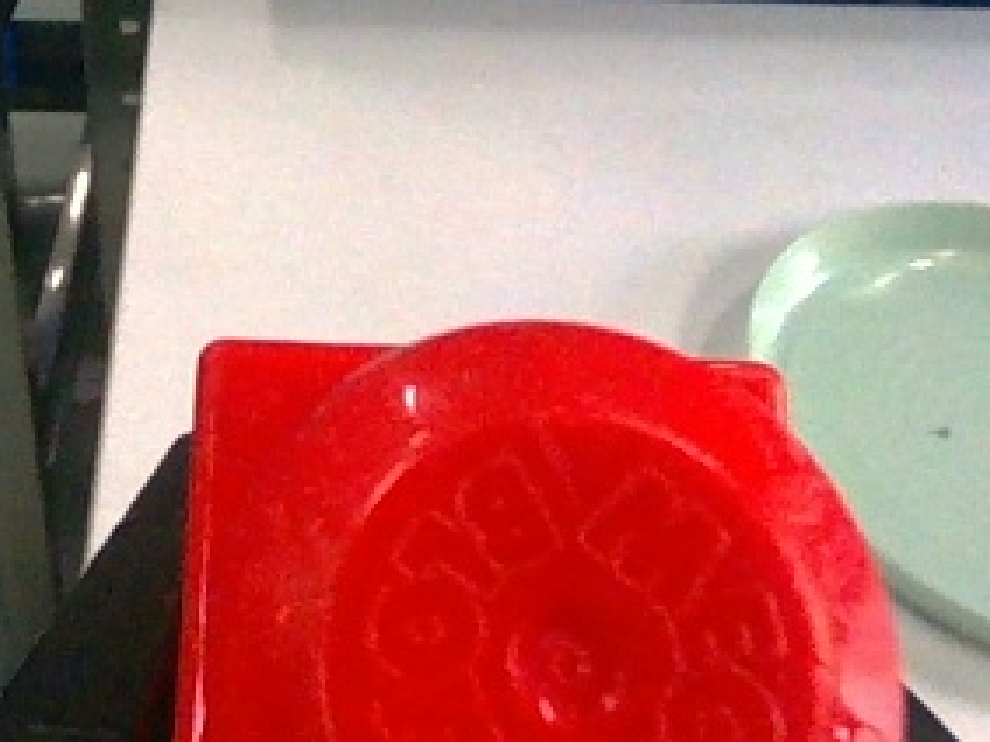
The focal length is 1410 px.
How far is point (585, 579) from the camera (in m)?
0.06
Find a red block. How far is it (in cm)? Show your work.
Pixel: (522, 670)
Edge pixels: (180, 651), (897, 651)
Size in pixels = 897 - 180 = 717 px
Actual size ≈ 3.4 cm
Depth = focal length · actual size / size in pixels = 1410 · 3.4 / 717 = 6.7 cm
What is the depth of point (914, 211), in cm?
50.5
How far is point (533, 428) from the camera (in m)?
0.07
